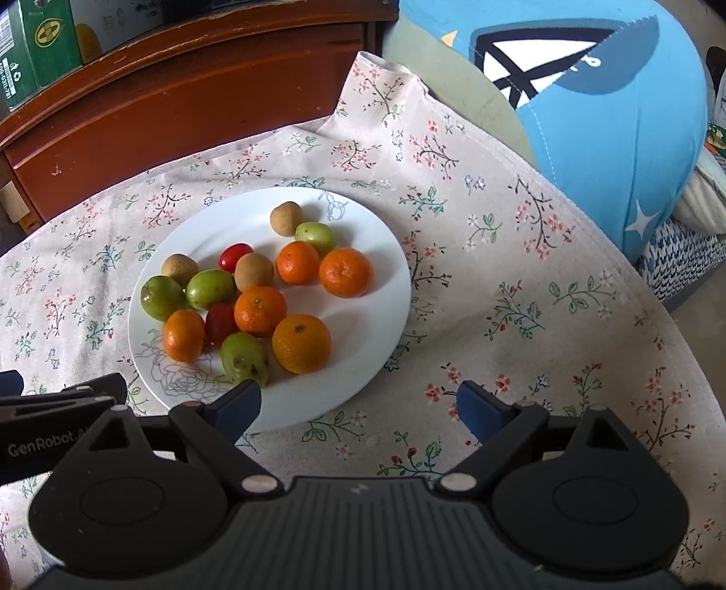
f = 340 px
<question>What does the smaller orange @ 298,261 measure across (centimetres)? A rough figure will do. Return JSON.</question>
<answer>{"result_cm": 3}</answer>
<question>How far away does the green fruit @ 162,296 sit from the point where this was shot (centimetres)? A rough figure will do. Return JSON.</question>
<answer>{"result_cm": 19}</answer>
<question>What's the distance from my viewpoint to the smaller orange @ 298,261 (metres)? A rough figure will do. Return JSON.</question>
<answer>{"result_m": 0.22}</answer>
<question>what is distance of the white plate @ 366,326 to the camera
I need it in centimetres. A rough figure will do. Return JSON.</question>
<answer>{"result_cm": 21}</answer>
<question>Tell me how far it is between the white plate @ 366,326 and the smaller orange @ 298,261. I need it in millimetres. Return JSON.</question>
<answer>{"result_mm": 62}</answer>
